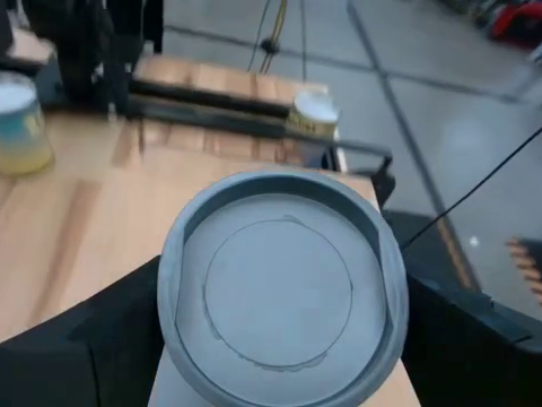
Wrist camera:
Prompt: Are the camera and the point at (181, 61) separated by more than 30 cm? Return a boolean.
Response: True

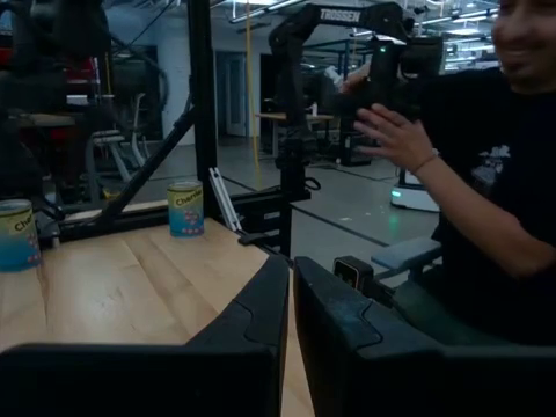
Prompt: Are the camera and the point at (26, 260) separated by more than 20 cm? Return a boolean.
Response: True

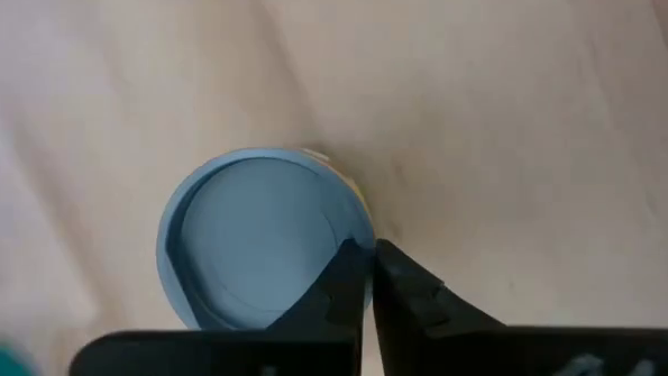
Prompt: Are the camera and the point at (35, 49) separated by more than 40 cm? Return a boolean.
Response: False

